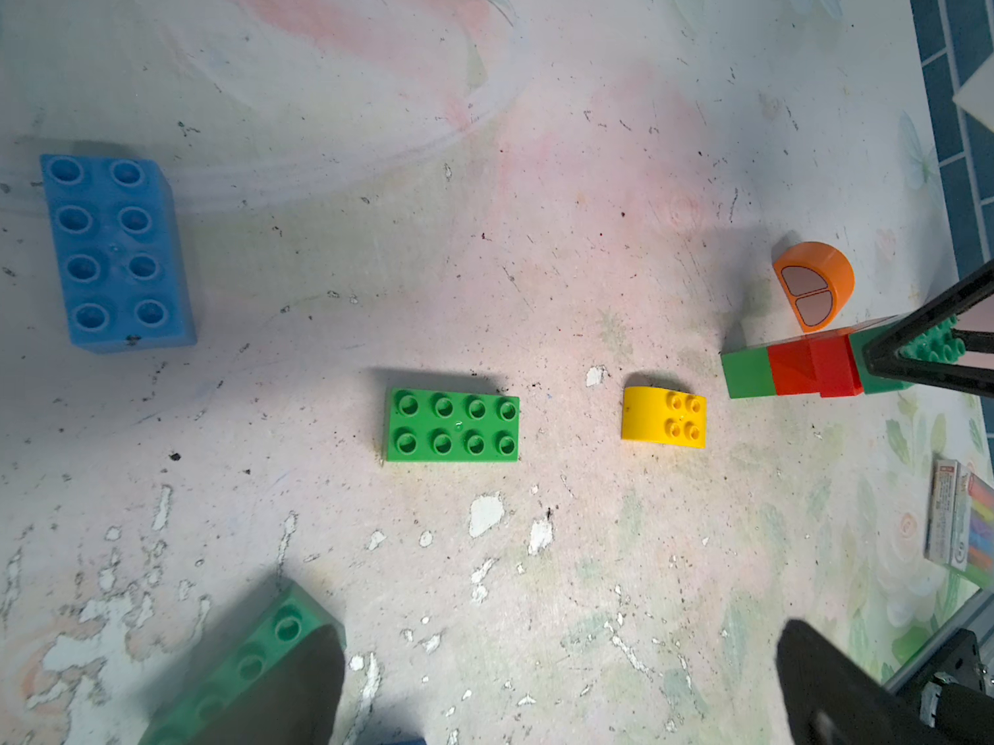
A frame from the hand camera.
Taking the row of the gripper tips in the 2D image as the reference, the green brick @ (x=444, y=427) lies above it.
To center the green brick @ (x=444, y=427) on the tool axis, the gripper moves 5.5 cm to the left and 2.7 cm down.
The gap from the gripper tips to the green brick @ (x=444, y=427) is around 13.0 cm.
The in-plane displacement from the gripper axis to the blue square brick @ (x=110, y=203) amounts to 16.2 cm to the left and 6.9 cm up.
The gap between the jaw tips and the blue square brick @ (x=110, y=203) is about 20.6 cm.
